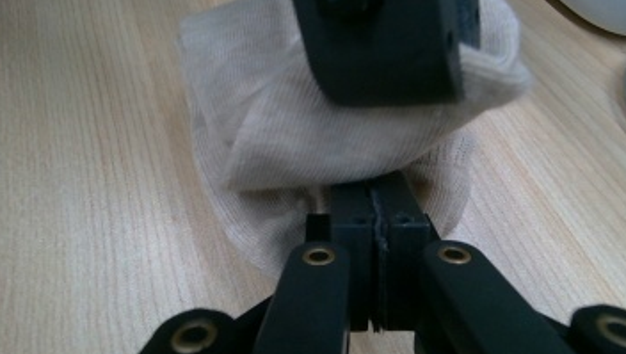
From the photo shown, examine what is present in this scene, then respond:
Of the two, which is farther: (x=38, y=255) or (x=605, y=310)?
(x=38, y=255)

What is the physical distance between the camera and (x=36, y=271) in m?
0.11

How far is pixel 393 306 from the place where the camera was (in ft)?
0.22

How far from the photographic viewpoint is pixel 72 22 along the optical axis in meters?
0.15

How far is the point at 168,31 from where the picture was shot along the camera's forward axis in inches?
5.92

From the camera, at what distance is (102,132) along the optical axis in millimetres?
128

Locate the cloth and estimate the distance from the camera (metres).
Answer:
[308, 132], 0.073 metres

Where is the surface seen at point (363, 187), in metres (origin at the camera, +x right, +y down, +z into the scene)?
(0.011, 0.002, 0.080)

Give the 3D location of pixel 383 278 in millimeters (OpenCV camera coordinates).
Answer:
(12, 18, 67)

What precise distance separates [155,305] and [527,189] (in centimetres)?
11.4

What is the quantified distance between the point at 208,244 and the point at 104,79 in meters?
0.07

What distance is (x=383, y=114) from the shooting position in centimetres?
6.8

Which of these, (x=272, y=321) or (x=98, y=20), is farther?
(x=98, y=20)

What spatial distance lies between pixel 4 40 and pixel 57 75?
0.03 m

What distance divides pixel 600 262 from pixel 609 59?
8.8cm

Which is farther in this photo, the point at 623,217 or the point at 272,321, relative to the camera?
the point at 623,217

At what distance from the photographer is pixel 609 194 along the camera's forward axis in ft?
0.39

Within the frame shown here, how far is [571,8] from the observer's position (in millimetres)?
153
